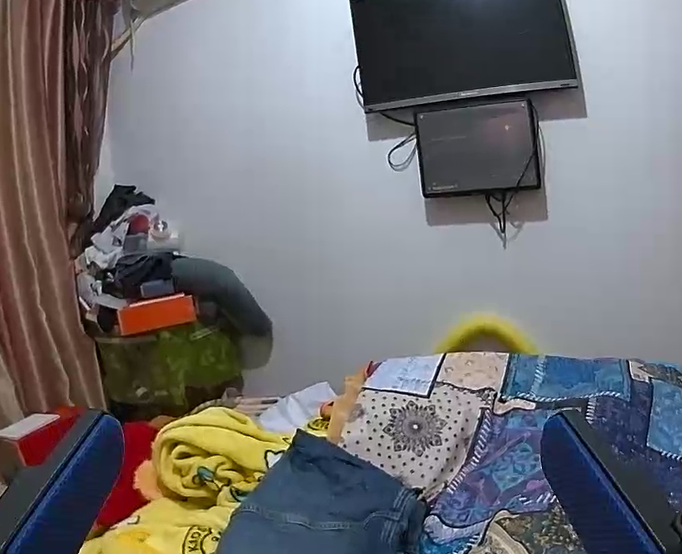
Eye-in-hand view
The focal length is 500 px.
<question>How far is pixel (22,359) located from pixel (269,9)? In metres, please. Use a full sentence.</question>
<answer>The segment joining pixel (22,359) and pixel (269,9) has a length of 1.689 m.</answer>
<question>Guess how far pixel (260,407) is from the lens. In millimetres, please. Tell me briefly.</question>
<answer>The distance between the lens and pixel (260,407) is 1291 mm.</answer>
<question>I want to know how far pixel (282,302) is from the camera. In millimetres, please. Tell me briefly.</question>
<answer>In camera coordinates, pixel (282,302) has a depth of 1969 mm.</answer>
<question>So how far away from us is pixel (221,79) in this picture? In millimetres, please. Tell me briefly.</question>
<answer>Pixel (221,79) appears at a camera distance of 1913 mm.</answer>
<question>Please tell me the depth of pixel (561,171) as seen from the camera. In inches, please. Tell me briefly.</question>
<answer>Pixel (561,171) sits 57.8 in from the camera.</answer>
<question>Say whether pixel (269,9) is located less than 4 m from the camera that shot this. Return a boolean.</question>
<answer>True</answer>
